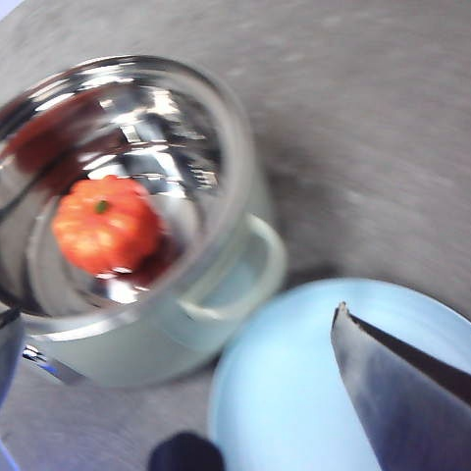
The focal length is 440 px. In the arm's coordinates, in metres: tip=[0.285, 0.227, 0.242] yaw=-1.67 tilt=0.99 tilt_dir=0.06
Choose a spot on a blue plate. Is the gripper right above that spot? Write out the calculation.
Blue plate: at (282, 414)
Going straight down, the gripper lands at: (252, 446)
Error right in the picture ~ 0.024 m
Error up in the picture ~ 0.020 m
Picture right, in the arm's axes = (cos(yaw), sin(yaw)) = (cos(-1.67), sin(-1.67)) = (-0.099, -0.995)
Picture up, in the arm's axes = (-sin(yaw), cos(yaw)) = (0.995, -0.099)
Move = error right * picture right + error up * picture up = 0.024 * (-0.099, -0.995) + 0.020 * (0.995, -0.099) = (0.018, -0.026) m
Goal = tip + move = (0.285, 0.227) + (0.018, -0.026) = (0.303, 0.201) m
Length of the move = sqrt(0.018**2 + (-0.026)**2) = 0.032 m
Lined up (within 0.02 m)? 0.032 >= 0.02, so no
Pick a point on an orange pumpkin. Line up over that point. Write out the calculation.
Orange pumpkin: at (105, 225)
Going straight down, the gripper lands at: (252, 446)
Error right in the picture ~ -0.084 m
Error up in the picture ~ 0.132 m
Picture right, in the arm's axes = (cos(yaw), sin(yaw)) = (cos(-1.67), sin(-1.67)) = (-0.099, -0.995)
Picture up, in the arm's axes = (-sin(yaw), cos(yaw)) = (0.995, -0.099)
Move = error right * picture right + error up * picture up = -0.084 * (-0.099, -0.995) + 0.132 * (0.995, -0.099) = (0.140, 0.071) m
Goal = tip + move = (0.285, 0.227) + (0.140, 0.071) = (0.425, 0.298) m
Length of the move = sqrt(0.140**2 + 0.071**2) = 0.157 m
Lined up already (within 0.02 m)? 0.157 >= 0.02, so no
